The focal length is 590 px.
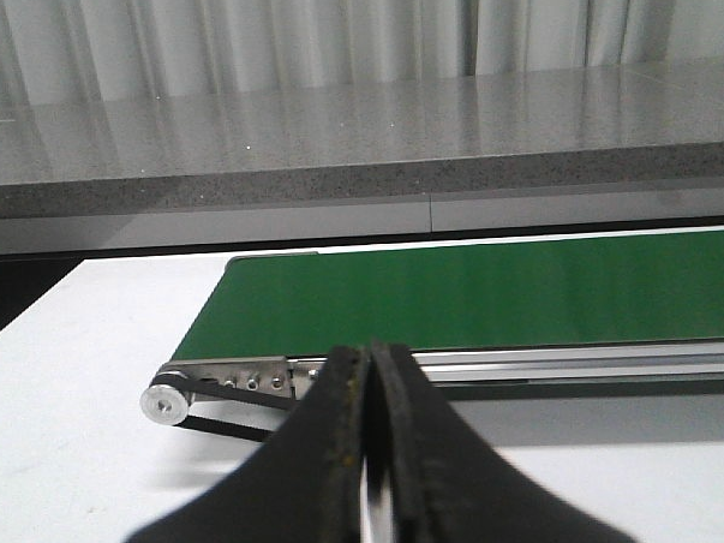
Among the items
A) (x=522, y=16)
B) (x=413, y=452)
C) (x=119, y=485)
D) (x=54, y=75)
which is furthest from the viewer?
(x=54, y=75)

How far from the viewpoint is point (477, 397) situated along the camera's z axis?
1.378 feet

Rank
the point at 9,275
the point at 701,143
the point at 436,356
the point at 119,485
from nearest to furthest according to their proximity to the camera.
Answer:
1. the point at 436,356
2. the point at 119,485
3. the point at 701,143
4. the point at 9,275

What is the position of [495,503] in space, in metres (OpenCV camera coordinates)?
(0.015, 0.026, 0.067)

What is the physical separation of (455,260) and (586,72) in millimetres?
804

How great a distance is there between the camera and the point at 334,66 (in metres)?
1.223

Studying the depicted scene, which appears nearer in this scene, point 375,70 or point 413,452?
point 413,452

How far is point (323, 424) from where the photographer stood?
3.37 inches

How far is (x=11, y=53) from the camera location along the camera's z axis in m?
1.220

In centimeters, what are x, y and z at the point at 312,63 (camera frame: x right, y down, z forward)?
(-10.2, -43.3, 121.2)

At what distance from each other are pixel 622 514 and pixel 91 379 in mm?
391

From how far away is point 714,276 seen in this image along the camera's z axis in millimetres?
397

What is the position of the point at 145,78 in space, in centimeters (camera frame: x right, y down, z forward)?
(-45.7, -40.8, 124.4)

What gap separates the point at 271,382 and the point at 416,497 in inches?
11.54

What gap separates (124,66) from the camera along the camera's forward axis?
1224mm

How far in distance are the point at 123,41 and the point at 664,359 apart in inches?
47.43

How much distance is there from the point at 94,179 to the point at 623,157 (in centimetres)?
58.0

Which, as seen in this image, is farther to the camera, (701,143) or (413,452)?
(701,143)

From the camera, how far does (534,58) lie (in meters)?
1.174

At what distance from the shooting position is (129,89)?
1248mm

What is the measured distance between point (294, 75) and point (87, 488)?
1023 mm

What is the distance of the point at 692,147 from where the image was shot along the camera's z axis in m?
0.598

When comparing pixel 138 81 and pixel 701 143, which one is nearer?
pixel 701 143
